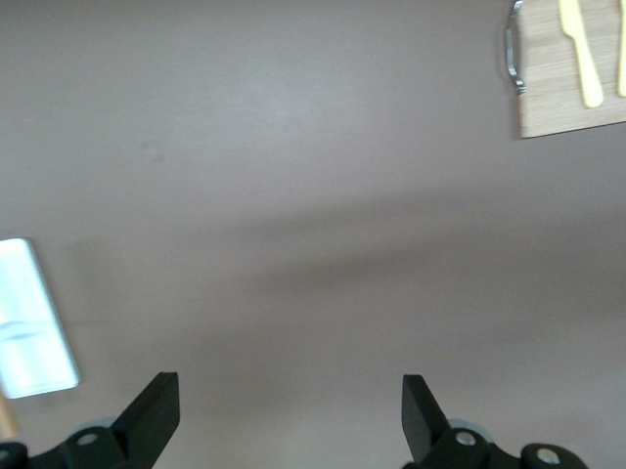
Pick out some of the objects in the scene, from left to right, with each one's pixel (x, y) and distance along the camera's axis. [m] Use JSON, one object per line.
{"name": "wooden tray", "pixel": [552, 102], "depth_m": 0.506}
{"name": "yellow knife", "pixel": [571, 21], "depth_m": 0.490}

